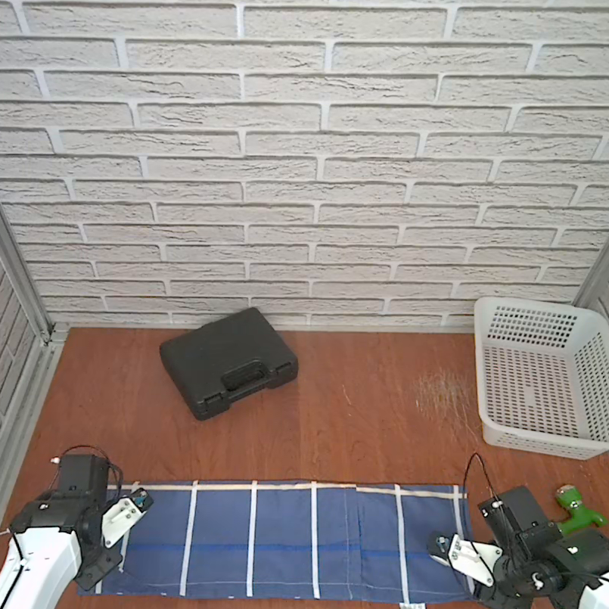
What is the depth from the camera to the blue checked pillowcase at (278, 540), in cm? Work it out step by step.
Edge pixels: (278, 481), (278, 598)
Real span ≈ 19.2 cm
Span in pixels = 598 - 481 = 117 px
Focal length ≈ 550 px
Depth = focal length * real span / span in pixels = 550 * 19.2 / 117 = 90.3 cm
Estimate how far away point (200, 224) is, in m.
1.07
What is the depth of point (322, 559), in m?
0.89
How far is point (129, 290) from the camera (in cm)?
118.9
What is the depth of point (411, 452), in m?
1.03
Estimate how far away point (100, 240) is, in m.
1.09
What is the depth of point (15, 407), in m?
1.15
